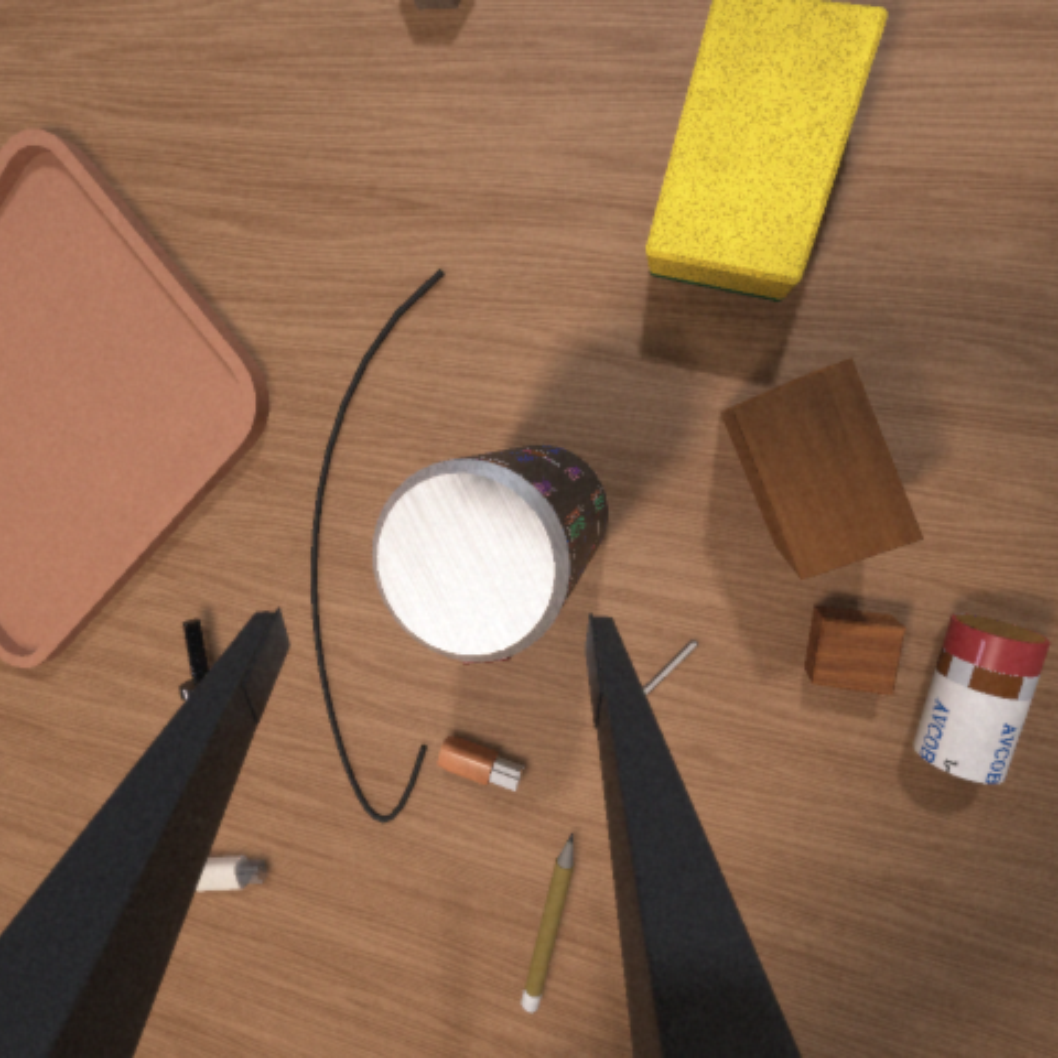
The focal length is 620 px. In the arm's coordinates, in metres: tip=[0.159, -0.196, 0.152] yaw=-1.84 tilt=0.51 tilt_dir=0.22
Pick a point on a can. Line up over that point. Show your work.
Can: at (488, 547)
Spot straight below the gripper: (506, 567)
Gap right in the picture ~ -0.006 m
Gap up in the picture ~ 0.006 m
Picture right, in the arm's axes = (cos(yaw), sin(yaw)) = (cos(-1.84), sin(-1.84)) = (-0.266, -0.964)
Picture up, in the arm's axes = (-sin(yaw), cos(yaw)) = (0.964, -0.266)
Move = gap right * picture right + gap up * picture up = -0.006 * (-0.266, -0.964) + 0.006 * (0.964, -0.266) = (0.007, 0.004) m
Target = tip + move = (0.159, -0.196) + (0.007, 0.004) = (0.166, -0.192) m
Length of the move = sqrt(0.007**2 + 0.004**2) = 0.008 m
Lined up before moving (within 0.02 m)? 0.008 < 0.02, so yes
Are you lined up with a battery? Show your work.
Battery: at (979, 697)
Spot straight below the gripper: (506, 567)
Gap right in the picture ~ 0.171 m
Gap up in the picture ~ -0.061 m
Picture right, in the arm's axes = (cos(yaw), sin(yaw)) = (cos(-1.84), sin(-1.84)) = (-0.266, -0.964)
Picture up, in the arm's axes = (-sin(yaw), cos(yaw)) = (0.964, -0.266)
Move = gap right * picture right + gap up * picture up = 0.171 * (-0.266, -0.964) + (-0.061) * (0.964, -0.266) = (-0.104, -0.149) m
Target = tip + move = (0.159, -0.196) + (-0.104, -0.149) = (0.055, -0.345) m
Length of the move = sqrt((-0.104)**2 + (-0.149)**2) = 0.182 m
Lined up (within 0.02 m)? 0.182 >= 0.02, so no
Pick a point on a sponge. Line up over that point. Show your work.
Sponge: at (761, 142)
Spot straight below the gripper: (506, 567)
Gap right in the picture ~ 0.071 m
Gap up in the picture ~ 0.146 m
Picture right, in the arm's axes = (cos(yaw), sin(yaw)) = (cos(-1.84), sin(-1.84)) = (-0.266, -0.964)
Picture up, in the arm's axes = (-sin(yaw), cos(yaw)) = (0.964, -0.266)
Move = gap right * picture right + gap up * picture up = 0.071 * (-0.266, -0.964) + 0.146 * (0.964, -0.266) = (0.122, -0.107) m
Target = tip + move = (0.159, -0.196) + (0.122, -0.107) = (0.281, -0.303) m
Length of the move = sqrt(0.122**2 + (-0.107)**2) = 0.162 m
Lined up before moving (within 0.02 m)? 0.162 >= 0.02, so no
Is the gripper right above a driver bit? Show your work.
Driver bit: at (671, 666)
Spot straight below the gripper: (506, 567)
Gap right in the picture ~ 0.052 m
Gap up in the picture ~ -0.074 m
Picture right, in the arm's axes = (cos(yaw), sin(yaw)) = (cos(-1.84), sin(-1.84)) = (-0.266, -0.964)
Picture up, in the arm's axes = (-sin(yaw), cos(yaw)) = (0.964, -0.266)
Move = gap right * picture right + gap up * picture up = 0.052 * (-0.266, -0.964) + (-0.074) * (0.964, -0.266) = (-0.085, -0.030) m
Target = tip + move = (0.159, -0.196) + (-0.085, -0.030) = (0.074, -0.226) m
Length of the move = sqrt((-0.085)**2 + (-0.030)**2) = 0.090 m
Lined up (within 0.02 m)? 0.090 >= 0.02, so no
